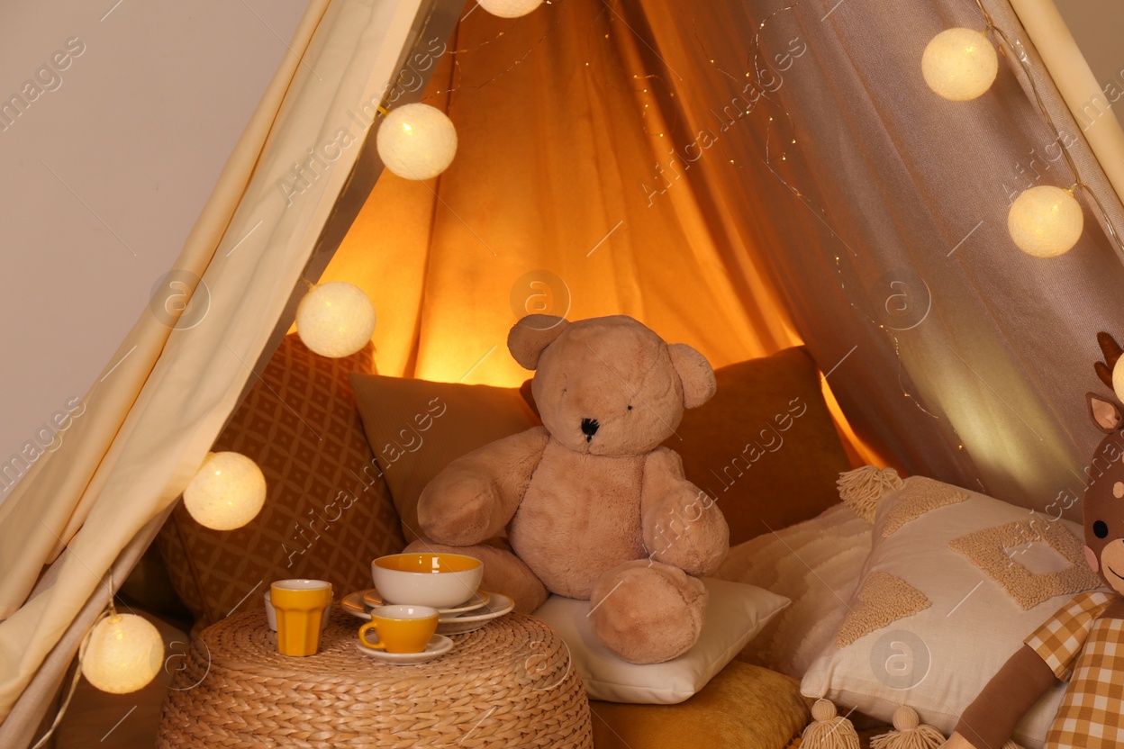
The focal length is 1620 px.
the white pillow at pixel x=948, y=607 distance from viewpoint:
1.90 meters
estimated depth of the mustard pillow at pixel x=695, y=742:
1.78 meters
